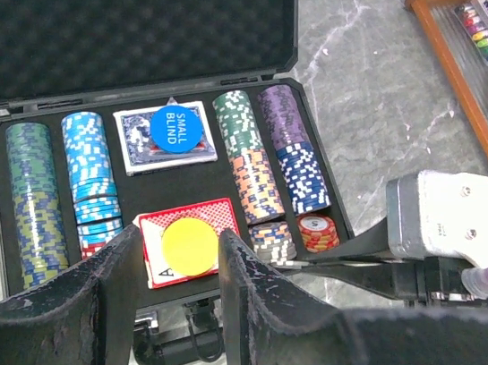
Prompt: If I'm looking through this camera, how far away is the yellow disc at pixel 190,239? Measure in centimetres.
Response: Close to 33.6 cm.

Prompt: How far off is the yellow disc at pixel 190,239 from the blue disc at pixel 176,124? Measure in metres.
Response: Around 0.110 m.

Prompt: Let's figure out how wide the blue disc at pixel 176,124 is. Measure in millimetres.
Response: Approximately 49 mm.

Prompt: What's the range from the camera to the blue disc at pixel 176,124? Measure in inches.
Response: I'd estimate 14.5 in.

